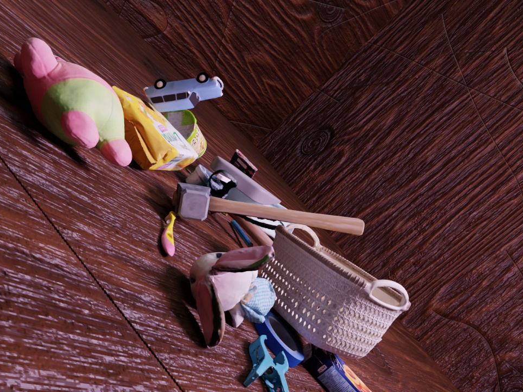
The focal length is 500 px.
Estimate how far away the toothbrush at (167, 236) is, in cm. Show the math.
Opposite edges: (170, 211), (169, 256)
Physical size across the view ≈ 6.4 cm
Apparent size = √((170 − 169)² + (256 − 211)²) = 45 px
Depth = focal length × physical size / apparent size = 500 × 6.4 / 45 = 71.1 cm
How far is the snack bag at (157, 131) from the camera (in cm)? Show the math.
Opposite edges: (112, 86), (190, 164)
Physical size across the view ≈ 20.2 cm
Apparent size = √((190 − 112)² + (164 − 86)²) = 110 px
Depth = focal length × physical size / apparent size = 500 × 20.2 / 110 = 91.8 cm
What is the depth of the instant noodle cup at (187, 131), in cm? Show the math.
Opposite edges: (166, 112), (202, 156)
Physical size across the view ≈ 13.3 cm
Apparent size = √((202 − 166)² + (156 − 112)²) = 57 px
Depth = focal length × physical size / apparent size = 500 × 13.3 / 57 = 116.7 cm
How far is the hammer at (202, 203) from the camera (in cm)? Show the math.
Opposite edges: (173, 199), (363, 230)
Physical size across the view ≈ 32.1 cm
Apparent size = √((363 − 173)² + (230 − 199)²) = 193 px
Depth = focal length × physical size / apparent size = 500 × 32.1 / 193 = 83.2 cm
